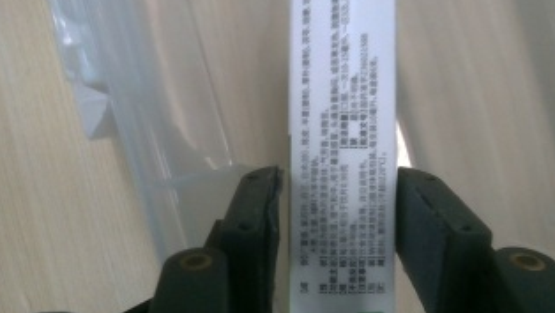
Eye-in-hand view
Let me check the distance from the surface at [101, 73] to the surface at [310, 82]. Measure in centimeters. About 15.6 centimeters, straight-line.
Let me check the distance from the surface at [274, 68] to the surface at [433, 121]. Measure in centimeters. About 8.4 centimeters, straight-line.
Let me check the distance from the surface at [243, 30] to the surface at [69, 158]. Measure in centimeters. About 11.0 centimeters, straight-line.
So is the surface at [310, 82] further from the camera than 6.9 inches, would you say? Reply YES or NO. NO
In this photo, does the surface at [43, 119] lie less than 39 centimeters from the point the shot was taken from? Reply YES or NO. YES
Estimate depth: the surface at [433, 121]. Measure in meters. Roughly 0.190 meters from the viewpoint.
